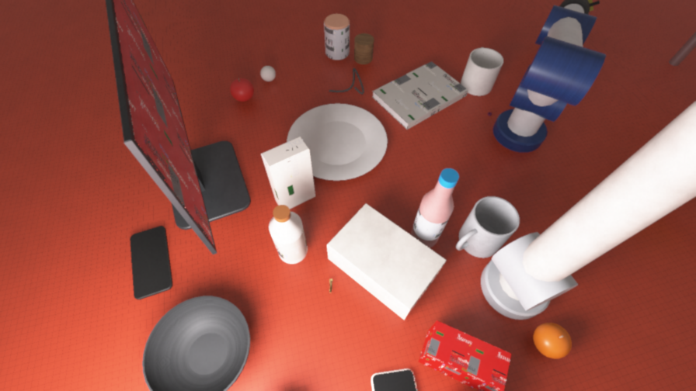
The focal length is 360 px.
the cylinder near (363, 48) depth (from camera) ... 105.7cm
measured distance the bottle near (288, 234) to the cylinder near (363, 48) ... 65.9cm
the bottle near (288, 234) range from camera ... 65.9cm
